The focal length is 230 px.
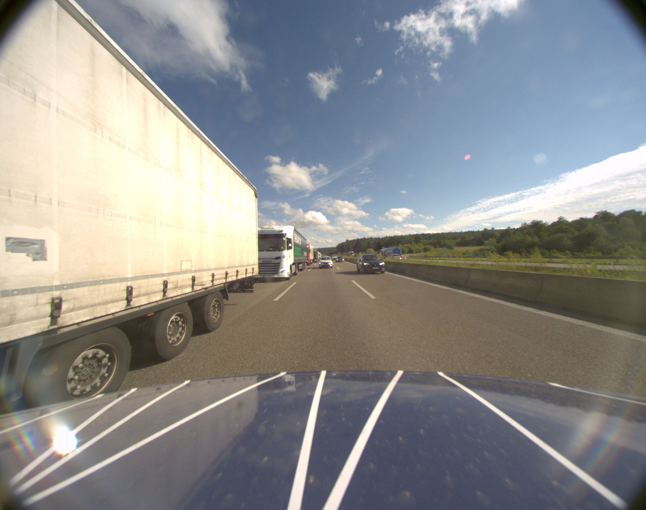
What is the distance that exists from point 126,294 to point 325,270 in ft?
76.1

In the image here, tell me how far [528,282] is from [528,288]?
0.21 meters

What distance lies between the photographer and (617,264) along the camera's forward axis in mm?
20298

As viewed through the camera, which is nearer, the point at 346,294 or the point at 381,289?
the point at 346,294

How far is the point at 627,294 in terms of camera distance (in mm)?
4978

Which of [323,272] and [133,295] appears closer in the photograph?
[133,295]

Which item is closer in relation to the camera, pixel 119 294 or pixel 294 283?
pixel 119 294

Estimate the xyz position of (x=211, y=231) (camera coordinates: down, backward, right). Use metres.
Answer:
(-0.54, -4.68, -2.33)

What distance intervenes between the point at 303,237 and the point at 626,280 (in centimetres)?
2283

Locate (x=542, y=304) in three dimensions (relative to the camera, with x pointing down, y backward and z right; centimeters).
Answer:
(138, -671, 646)

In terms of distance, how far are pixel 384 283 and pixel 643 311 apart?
904cm

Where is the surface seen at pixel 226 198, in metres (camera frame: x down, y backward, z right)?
(-1.40, -5.36, -2.30)

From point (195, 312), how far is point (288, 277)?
10.7 meters

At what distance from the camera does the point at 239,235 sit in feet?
20.7

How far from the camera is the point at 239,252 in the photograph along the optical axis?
626 cm

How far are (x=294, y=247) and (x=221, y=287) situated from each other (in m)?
12.8

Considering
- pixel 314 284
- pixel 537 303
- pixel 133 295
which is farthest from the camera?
pixel 314 284

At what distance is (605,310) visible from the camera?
17.3ft

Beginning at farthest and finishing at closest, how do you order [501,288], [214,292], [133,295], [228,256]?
1. [501,288]
2. [228,256]
3. [214,292]
4. [133,295]

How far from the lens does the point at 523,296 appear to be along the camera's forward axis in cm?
740

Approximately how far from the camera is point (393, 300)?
821cm

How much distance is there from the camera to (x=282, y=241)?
1672 cm

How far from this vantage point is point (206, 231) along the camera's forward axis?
4.50 m
